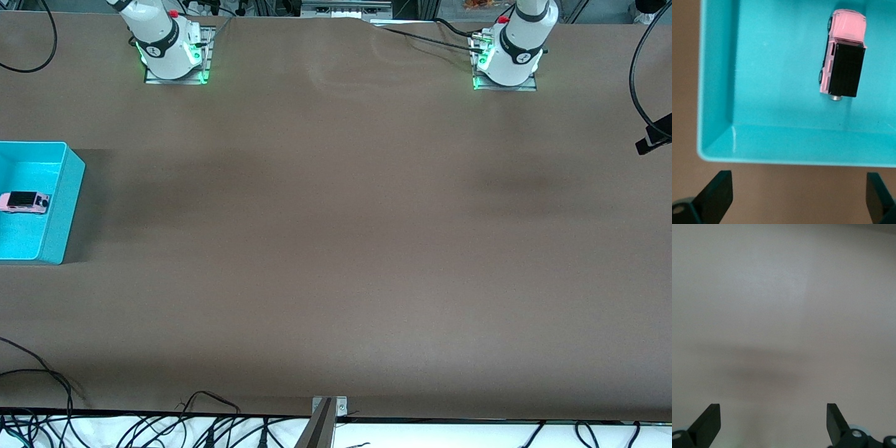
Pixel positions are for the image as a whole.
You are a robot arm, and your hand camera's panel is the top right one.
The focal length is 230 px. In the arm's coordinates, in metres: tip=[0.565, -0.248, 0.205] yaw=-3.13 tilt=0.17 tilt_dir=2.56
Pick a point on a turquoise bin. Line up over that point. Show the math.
Turquoise bin: pixel (718, 68)
Spot straight below the gripper: (789, 103)
Offset right in the picture ~ -0.090 m
Offset up in the picture ~ 0.063 m
Picture right, in the arm's axes = (cos(yaw), sin(yaw)) = (cos(-3.13), sin(-3.13)) = (-1.000, -0.012)
Picture up, in the arm's axes = (-sin(yaw), cos(yaw)) = (0.012, -1.000)
Move = offset right * picture right + offset up * picture up = -0.090 * (-1.000, -0.012) + 0.063 * (0.012, -1.000) = (0.091, -0.062) m
Goal = tip + move = (0.565, -0.248) + (0.091, -0.062) = (0.656, -0.310) m
Distance to move = sqrt(0.091**2 + (-0.062)**2) = 0.110 m
Lined up already (within 0.02 m)? 0.110 >= 0.02, so no
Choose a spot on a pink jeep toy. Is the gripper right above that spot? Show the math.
Pink jeep toy: pixel (843, 54)
Spot straight below the gripper: (789, 103)
Offset right in the picture ~ 0.076 m
Offset up in the picture ~ 0.078 m
Picture right, in the arm's axes = (cos(yaw), sin(yaw)) = (cos(-3.13), sin(-3.13)) = (-1.000, -0.012)
Picture up, in the arm's axes = (-sin(yaw), cos(yaw)) = (0.012, -1.000)
Move = offset right * picture right + offset up * picture up = 0.076 * (-1.000, -0.012) + 0.078 * (0.012, -1.000) = (-0.075, -0.079) m
Goal = tip + move = (0.565, -0.248) + (-0.075, -0.079) = (0.490, -0.327) m
Distance to move = sqrt((-0.075)**2 + (-0.079)**2) = 0.109 m
Lined up (within 0.02 m)? 0.109 >= 0.02, so no
